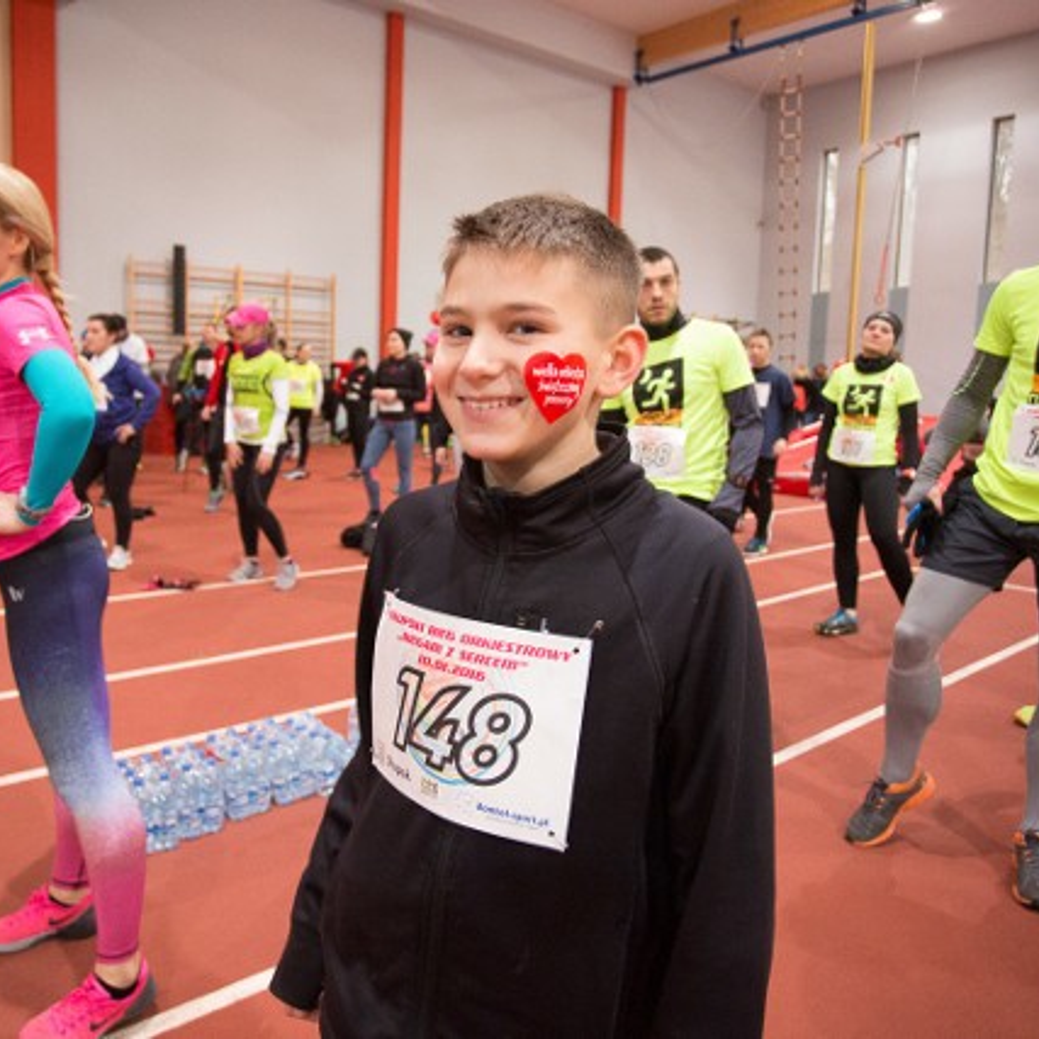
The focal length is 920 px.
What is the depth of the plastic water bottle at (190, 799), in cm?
326.0
